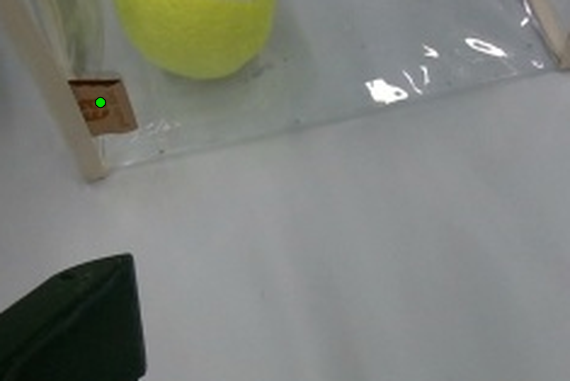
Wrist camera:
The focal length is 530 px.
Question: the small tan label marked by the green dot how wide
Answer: 18 millimeters.

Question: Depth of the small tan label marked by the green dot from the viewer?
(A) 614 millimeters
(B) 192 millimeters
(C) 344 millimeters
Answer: (B) 192 millimeters

